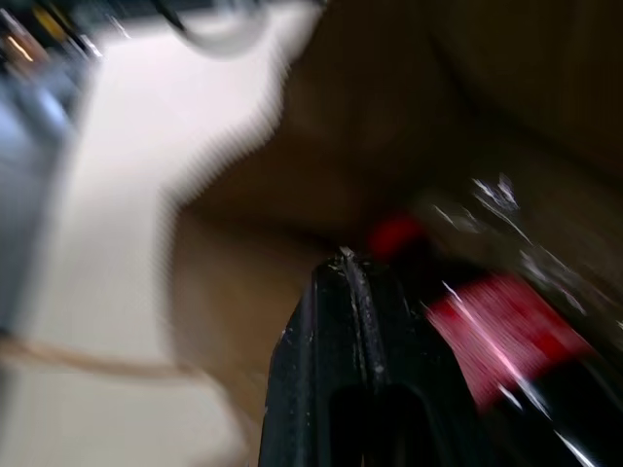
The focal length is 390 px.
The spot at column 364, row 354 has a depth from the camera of 6 centimetres.
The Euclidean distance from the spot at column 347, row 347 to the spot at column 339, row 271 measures 2 centimetres.
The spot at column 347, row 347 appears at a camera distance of 6 centimetres.
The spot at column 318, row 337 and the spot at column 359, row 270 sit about 2 centimetres from each other.
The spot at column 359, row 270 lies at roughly 8 centimetres from the camera.
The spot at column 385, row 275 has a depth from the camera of 8 centimetres.
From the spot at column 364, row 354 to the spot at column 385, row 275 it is 2 centimetres.
